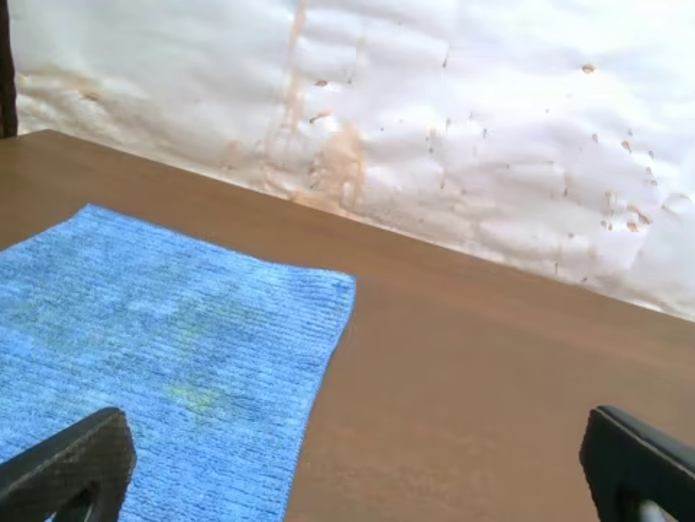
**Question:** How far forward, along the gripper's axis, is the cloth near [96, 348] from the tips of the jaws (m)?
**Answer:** 0.183

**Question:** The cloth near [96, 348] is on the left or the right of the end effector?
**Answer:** left

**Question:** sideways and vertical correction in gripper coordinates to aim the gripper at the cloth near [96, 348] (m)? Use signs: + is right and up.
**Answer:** (-0.188, -0.126)

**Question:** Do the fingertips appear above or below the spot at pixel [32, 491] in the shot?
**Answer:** above

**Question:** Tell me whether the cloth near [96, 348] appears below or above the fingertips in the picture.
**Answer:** above

